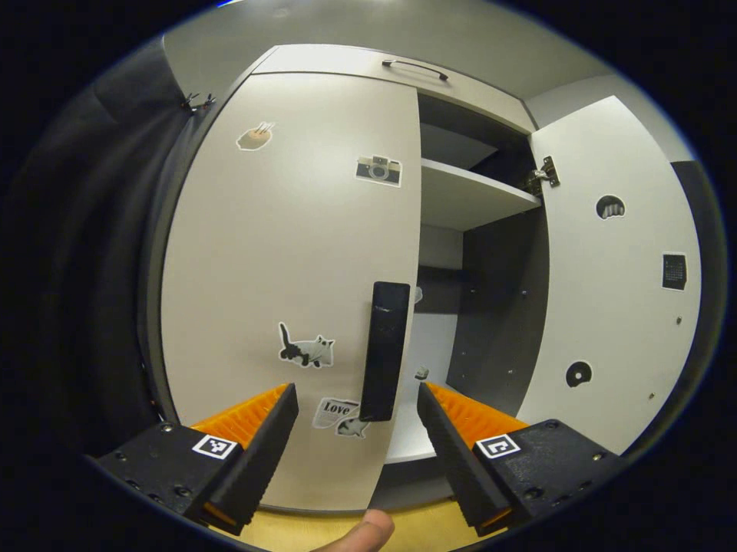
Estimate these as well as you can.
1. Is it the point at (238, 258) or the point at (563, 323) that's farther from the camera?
The point at (563, 323)
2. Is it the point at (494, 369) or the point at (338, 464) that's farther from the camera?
The point at (494, 369)
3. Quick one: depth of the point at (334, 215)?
215 millimeters
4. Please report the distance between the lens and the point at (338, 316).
213 millimeters
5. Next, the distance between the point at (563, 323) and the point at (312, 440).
357 millimeters
